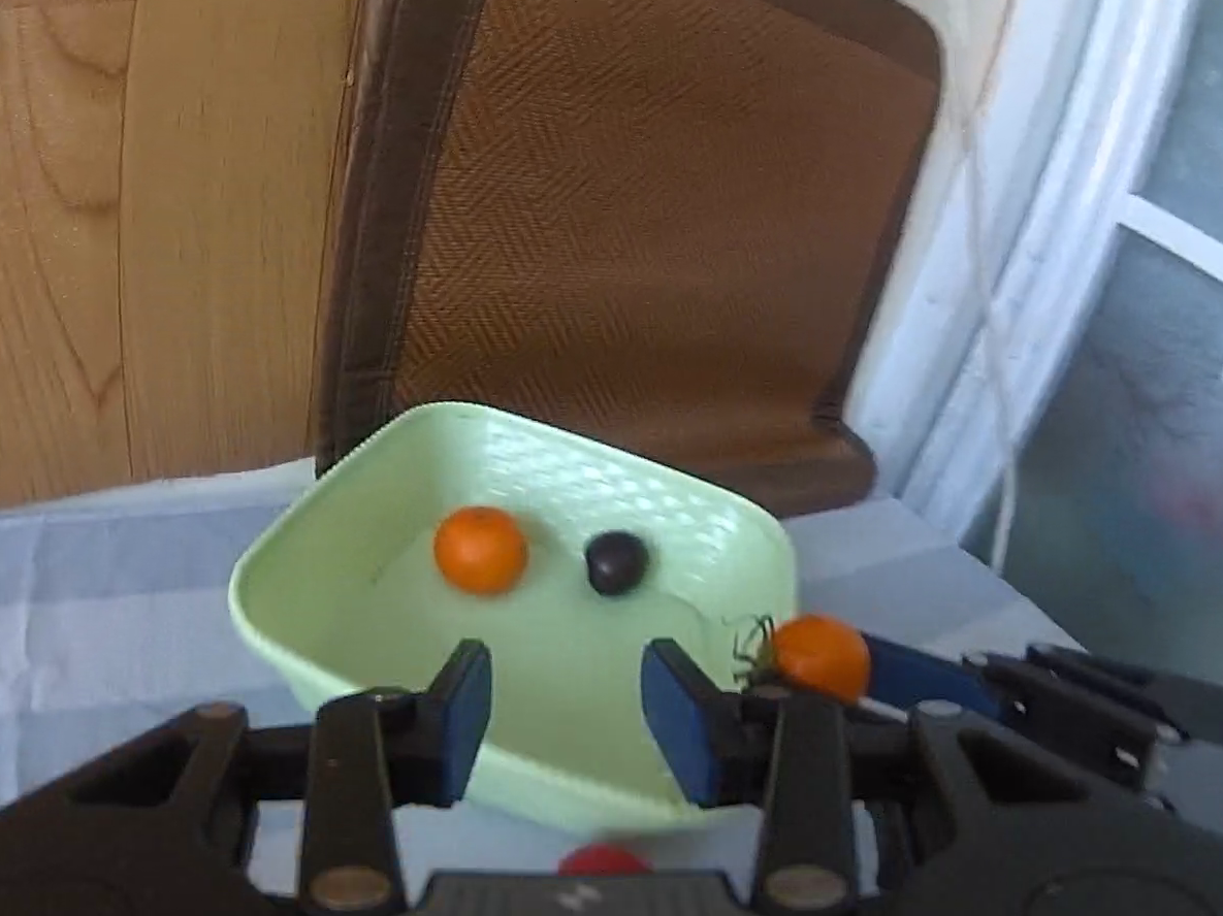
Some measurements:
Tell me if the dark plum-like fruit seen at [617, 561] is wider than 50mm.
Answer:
no
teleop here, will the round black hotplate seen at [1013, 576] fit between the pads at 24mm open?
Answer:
I don't see a round black hotplate.
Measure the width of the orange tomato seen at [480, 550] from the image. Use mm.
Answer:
38mm
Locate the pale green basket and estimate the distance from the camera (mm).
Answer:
[269, 596], 235mm
